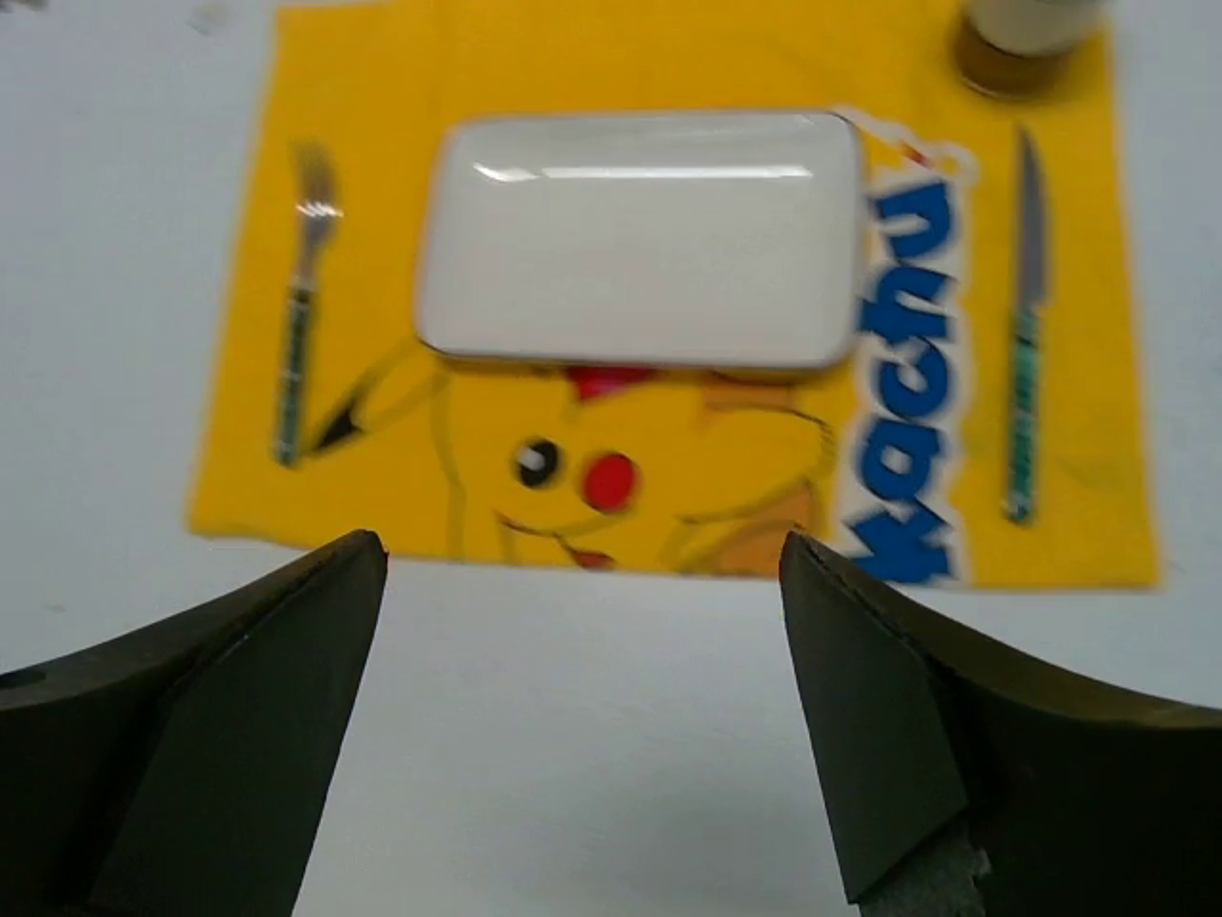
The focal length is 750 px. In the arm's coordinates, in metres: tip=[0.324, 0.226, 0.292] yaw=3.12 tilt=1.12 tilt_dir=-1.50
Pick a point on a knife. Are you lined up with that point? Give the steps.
Knife: at (1033, 211)
Going straight down, the gripper lands at: (693, 610)
Gap right in the image ~ 0.198 m
Gap up in the image ~ 0.223 m
Image right, in the arm's axes = (cos(yaw), sin(yaw)) = (cos(3.12), sin(3.12)) = (-1.000, 0.022)
Image up, in the arm's axes = (-sin(yaw), cos(yaw)) = (-0.022, -1.000)
Move = gap right * image right + gap up * image up = 0.198 * (-1.000, 0.022) + 0.223 * (-0.022, -1.000) = (-0.203, -0.219) m
Target = tip + move = (0.324, 0.226) + (-0.203, -0.219) = (0.121, 0.007) m
Distance to move = sqrt((-0.203)**2 + (-0.219)**2) = 0.299 m
Lined up (within 0.02 m)? 0.299 >= 0.02, so no
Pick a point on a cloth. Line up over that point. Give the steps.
Cloth: at (562, 467)
Going straight down, the gripper lands at: (693, 610)
Gap right in the image ~ -0.075 m
Gap up in the image ~ 0.082 m
Image right, in the arm's axes = (cos(yaw), sin(yaw)) = (cos(3.12), sin(3.12)) = (-1.000, 0.022)
Image up, in the arm's axes = (-sin(yaw), cos(yaw)) = (-0.022, -1.000)
Move = gap right * image right + gap up * image up = -0.075 * (-1.000, 0.022) + 0.082 * (-0.022, -1.000) = (0.073, -0.084) m
Target = tip + move = (0.324, 0.226) + (0.073, -0.084) = (0.397, 0.142) m
Distance to move = sqrt(0.073**2 + (-0.084)**2) = 0.111 m
Lined up to begin with (within 0.02 m)? 0.111 >= 0.02, so no
